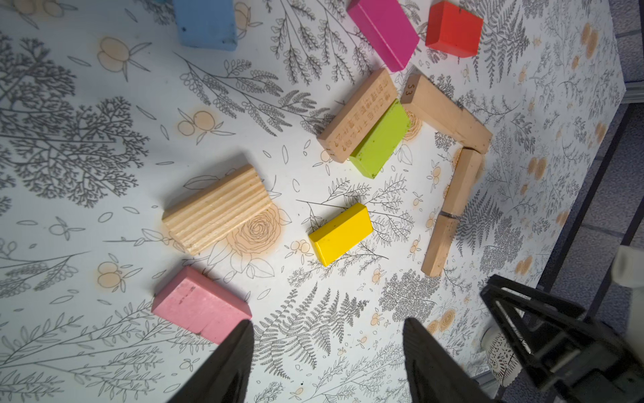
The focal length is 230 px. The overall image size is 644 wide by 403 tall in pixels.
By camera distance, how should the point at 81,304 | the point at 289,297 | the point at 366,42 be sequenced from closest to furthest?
the point at 81,304
the point at 366,42
the point at 289,297

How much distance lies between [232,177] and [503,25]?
33.2 cm

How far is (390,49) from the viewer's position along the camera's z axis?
0.577 feet

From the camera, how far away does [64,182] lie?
0.383 ft

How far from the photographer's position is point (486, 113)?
28.2 centimetres

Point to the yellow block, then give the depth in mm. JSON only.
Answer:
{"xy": [339, 233], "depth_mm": 199}

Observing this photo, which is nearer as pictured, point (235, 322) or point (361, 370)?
point (235, 322)

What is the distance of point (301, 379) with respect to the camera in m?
0.241

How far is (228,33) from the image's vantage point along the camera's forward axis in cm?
12.2

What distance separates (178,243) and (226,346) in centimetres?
10.0

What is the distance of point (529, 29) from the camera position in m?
0.281

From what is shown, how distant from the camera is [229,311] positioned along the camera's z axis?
0.164 meters

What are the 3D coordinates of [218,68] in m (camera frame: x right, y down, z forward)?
(-0.064, -0.075, 0.136)

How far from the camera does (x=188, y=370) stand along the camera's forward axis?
176mm

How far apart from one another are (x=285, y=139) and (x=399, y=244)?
175 millimetres

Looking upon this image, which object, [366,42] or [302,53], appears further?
[366,42]

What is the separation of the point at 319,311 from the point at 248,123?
17.8 cm

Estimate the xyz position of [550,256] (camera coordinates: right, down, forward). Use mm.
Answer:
(613, 142, 612)

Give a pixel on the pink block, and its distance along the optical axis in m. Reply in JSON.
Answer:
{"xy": [200, 304], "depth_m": 0.152}
